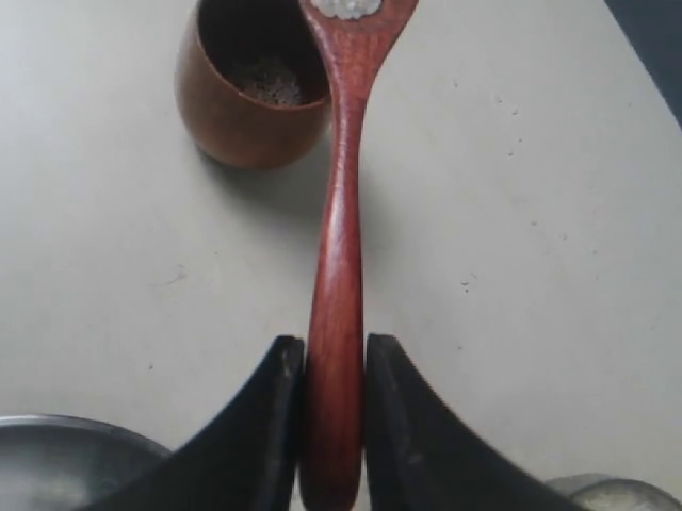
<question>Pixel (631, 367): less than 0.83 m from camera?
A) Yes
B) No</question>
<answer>A</answer>
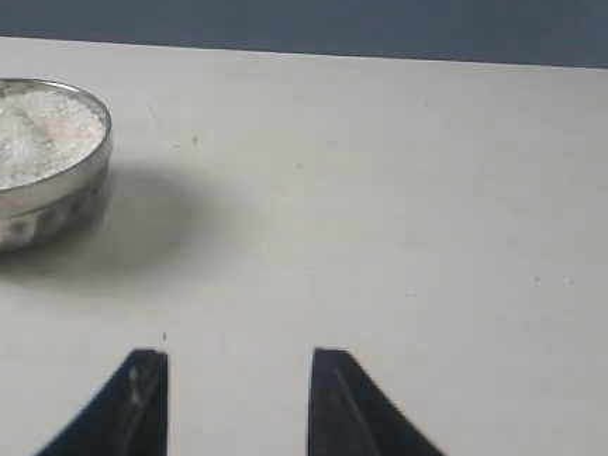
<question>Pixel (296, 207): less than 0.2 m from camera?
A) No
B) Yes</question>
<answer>A</answer>
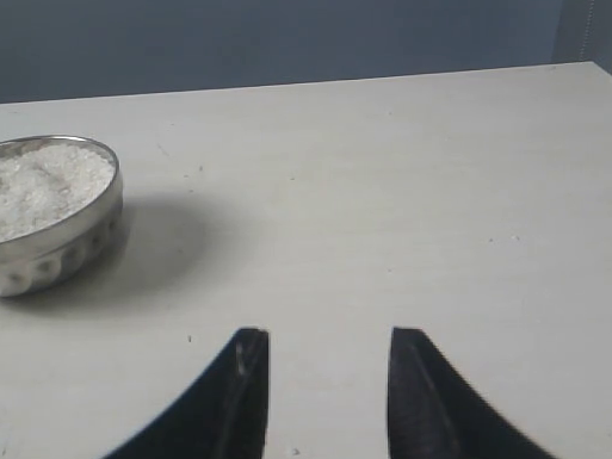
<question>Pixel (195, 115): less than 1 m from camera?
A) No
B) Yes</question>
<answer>B</answer>
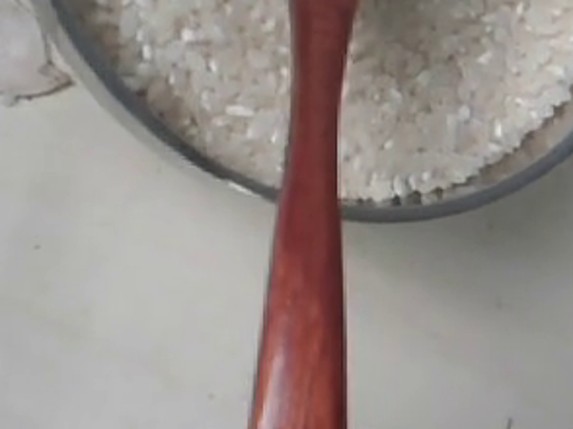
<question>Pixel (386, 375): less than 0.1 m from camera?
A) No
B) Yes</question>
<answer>A</answer>
